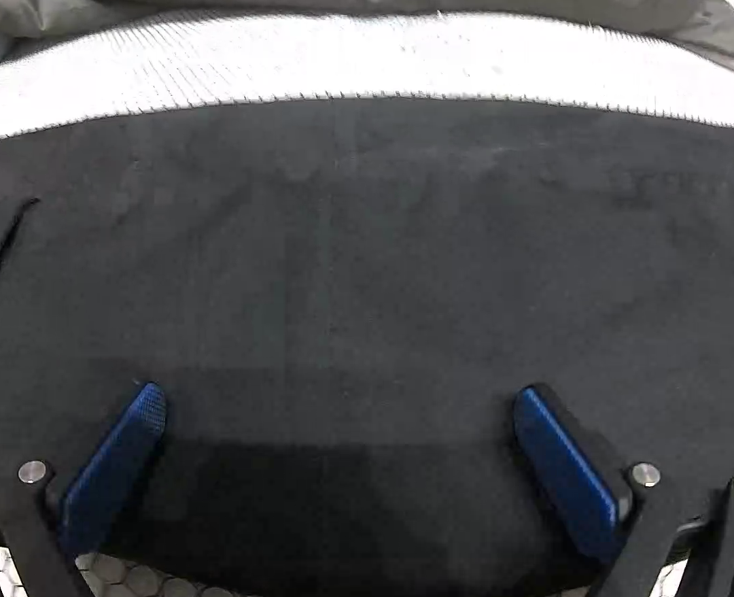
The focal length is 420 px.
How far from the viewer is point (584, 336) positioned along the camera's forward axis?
0.437ft

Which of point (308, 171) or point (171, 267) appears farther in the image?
point (308, 171)

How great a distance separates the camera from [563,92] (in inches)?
10.36

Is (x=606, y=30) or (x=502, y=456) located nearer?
(x=502, y=456)

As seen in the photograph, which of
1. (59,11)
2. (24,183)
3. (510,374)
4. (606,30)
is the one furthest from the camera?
(606,30)

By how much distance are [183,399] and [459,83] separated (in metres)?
0.26

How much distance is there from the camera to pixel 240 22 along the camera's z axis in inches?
13.26

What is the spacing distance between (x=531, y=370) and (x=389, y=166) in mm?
113

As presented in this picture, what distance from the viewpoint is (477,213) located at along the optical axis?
0.17 metres

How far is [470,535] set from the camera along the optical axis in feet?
0.32

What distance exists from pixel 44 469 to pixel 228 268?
0.313ft

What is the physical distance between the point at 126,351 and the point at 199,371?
2.9cm

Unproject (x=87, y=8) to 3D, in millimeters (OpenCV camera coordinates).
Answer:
(-328, -339, 319)

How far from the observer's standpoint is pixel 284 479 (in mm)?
106

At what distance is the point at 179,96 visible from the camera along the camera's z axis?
0.24 m

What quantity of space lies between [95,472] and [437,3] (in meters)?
0.47

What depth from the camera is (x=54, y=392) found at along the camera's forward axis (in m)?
0.11

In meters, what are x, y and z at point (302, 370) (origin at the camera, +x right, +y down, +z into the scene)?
(-0.019, 0.022, 0.124)

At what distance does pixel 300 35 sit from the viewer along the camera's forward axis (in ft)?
1.03

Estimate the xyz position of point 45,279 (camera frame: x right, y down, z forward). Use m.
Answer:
(-0.131, -0.005, 0.133)

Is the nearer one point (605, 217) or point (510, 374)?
point (510, 374)

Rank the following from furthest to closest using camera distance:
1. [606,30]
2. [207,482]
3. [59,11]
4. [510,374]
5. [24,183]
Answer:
1. [606,30]
2. [59,11]
3. [24,183]
4. [510,374]
5. [207,482]

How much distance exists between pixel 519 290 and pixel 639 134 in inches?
7.31
